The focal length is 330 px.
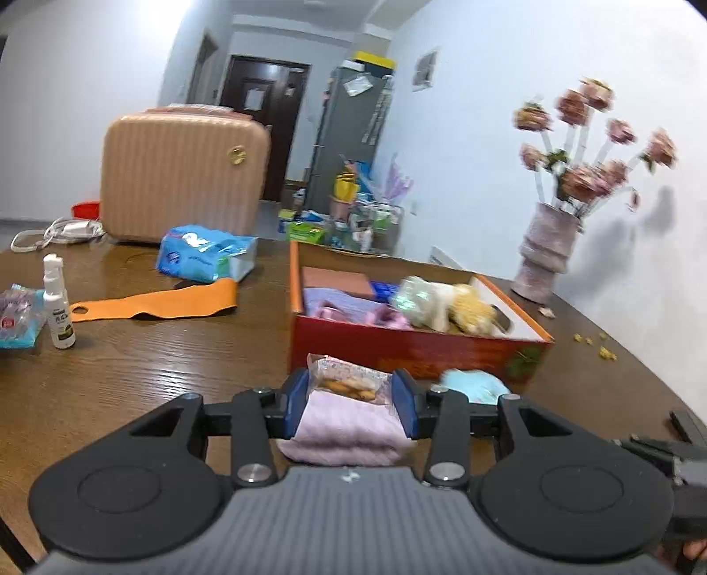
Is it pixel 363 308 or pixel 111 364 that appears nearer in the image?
pixel 111 364

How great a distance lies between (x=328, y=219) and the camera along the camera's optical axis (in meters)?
2.952

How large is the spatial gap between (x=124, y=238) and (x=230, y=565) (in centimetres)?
61.4

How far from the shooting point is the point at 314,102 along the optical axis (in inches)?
162.00

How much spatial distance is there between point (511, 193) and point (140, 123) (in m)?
1.250

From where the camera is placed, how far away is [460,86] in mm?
1547

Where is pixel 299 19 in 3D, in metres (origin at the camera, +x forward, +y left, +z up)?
(3.197, 0.701, 3.647)

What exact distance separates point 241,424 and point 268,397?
0.023m

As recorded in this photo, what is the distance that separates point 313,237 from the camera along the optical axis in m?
2.903

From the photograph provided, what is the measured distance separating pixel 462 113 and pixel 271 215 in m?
2.857

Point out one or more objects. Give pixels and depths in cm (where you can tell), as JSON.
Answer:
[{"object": "box", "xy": [410, 349], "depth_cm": 32.3}, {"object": "folded purple towel", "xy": [348, 431], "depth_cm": 22.0}, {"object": "beige ribbed suitcase", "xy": [181, 176], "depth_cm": 46.7}, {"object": "small spray bottle", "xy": [58, 309]}, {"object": "orange strip", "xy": [163, 303], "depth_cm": 36.4}, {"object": "blue tissue pack", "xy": [205, 259], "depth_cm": 42.9}]

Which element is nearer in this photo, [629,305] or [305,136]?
[629,305]

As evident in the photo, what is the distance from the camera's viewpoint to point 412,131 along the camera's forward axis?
7.119ft

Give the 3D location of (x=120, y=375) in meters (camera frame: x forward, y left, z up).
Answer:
(0.246, 0.216, -0.074)

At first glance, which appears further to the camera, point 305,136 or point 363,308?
point 305,136

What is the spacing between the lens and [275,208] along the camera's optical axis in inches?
167.16

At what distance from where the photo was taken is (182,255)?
1.402 ft

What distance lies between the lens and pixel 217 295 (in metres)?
0.401
